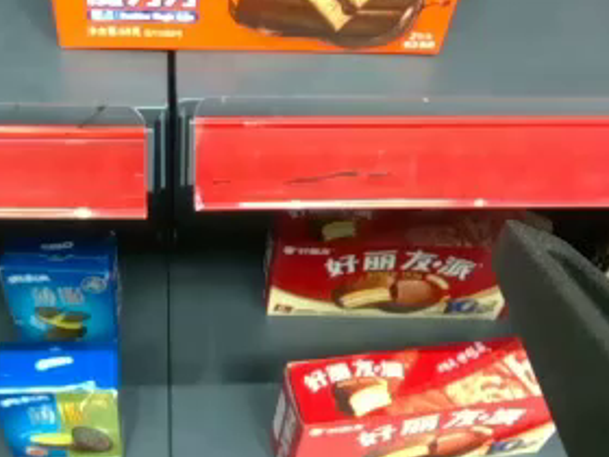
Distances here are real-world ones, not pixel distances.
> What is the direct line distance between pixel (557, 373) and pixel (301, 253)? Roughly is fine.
About 56 centimetres, straight-line.
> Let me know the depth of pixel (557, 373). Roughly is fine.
It's 11 centimetres away.
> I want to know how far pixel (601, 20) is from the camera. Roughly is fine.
The depth is 39 centimetres.
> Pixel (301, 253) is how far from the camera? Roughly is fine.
67 centimetres, roughly.
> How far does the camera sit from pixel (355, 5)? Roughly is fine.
Its depth is about 34 centimetres.
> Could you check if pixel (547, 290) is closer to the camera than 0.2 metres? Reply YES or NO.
YES
